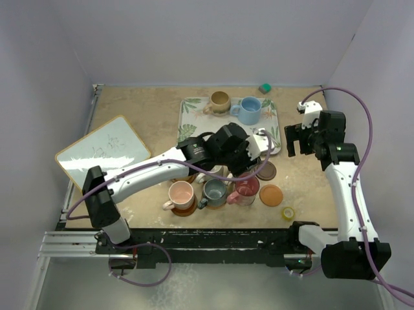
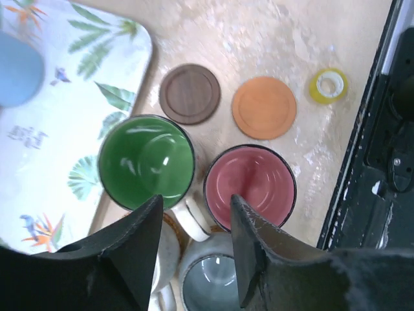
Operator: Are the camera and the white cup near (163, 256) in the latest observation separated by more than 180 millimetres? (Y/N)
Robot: Y
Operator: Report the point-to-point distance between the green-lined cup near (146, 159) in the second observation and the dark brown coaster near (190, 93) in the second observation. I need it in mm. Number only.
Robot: 113
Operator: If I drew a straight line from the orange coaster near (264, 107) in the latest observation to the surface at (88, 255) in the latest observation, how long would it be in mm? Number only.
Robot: 328
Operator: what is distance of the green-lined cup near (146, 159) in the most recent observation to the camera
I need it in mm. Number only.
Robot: 354
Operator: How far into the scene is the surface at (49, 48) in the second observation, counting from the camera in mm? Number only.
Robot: 388
